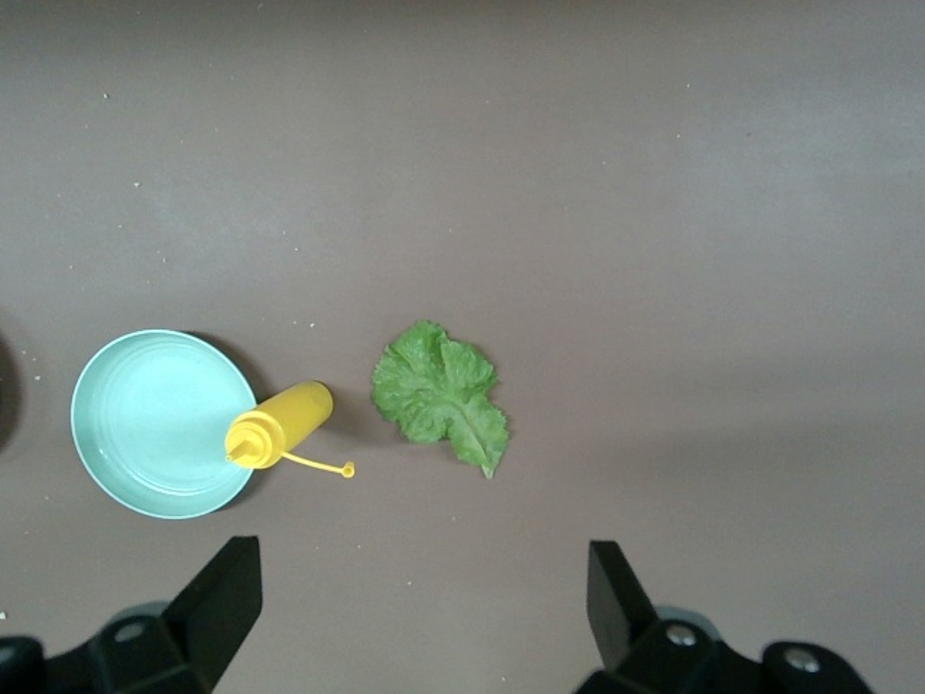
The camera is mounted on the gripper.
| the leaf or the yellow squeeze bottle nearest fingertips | the yellow squeeze bottle |
